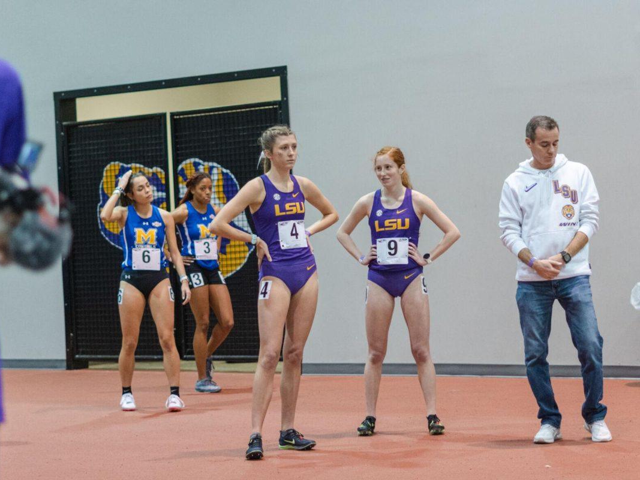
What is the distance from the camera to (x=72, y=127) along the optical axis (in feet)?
61.9

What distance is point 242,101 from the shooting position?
64.7 ft

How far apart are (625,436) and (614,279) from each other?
5124mm

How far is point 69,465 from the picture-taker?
8.94 m

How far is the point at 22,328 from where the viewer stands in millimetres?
19279

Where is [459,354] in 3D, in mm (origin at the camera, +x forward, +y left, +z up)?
(15423, -1289, -1060)

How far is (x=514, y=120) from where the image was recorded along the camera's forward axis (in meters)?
14.9

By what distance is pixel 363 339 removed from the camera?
16.3 m

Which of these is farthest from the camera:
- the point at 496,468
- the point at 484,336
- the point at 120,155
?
the point at 120,155

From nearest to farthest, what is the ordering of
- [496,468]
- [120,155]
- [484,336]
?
[496,468], [484,336], [120,155]

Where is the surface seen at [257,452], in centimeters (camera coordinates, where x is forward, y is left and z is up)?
(879, 33, -112)

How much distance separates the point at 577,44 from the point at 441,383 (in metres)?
3.18

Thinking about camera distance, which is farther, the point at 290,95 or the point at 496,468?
the point at 290,95

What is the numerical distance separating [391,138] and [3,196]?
1339cm

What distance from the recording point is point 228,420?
11.5 meters

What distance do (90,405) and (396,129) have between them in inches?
167

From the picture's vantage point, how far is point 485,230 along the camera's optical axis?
15.2m

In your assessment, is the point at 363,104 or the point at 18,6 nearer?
the point at 363,104

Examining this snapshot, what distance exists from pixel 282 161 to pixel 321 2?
756cm

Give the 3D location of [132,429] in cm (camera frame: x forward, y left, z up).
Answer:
(1112, 125, -126)

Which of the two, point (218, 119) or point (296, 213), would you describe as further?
point (218, 119)

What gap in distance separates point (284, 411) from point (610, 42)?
20.6ft

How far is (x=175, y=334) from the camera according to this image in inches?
704
